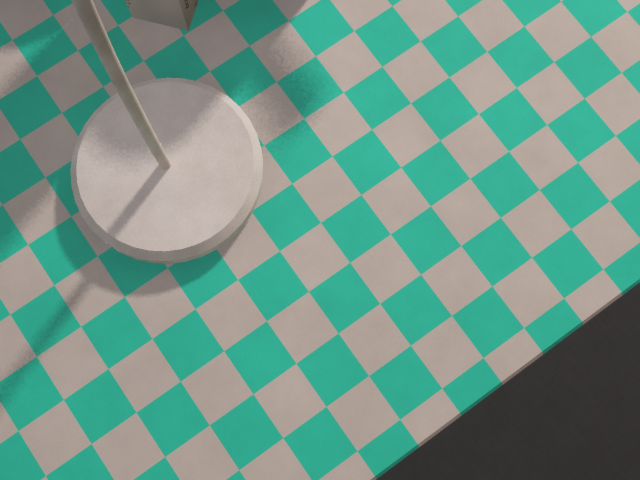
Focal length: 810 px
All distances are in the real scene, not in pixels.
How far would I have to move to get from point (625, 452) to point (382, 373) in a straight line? 31.8 inches
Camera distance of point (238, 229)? 19.6 inches
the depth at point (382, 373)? 19.2 inches
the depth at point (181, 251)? 19.1 inches
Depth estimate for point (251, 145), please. 19.7 inches
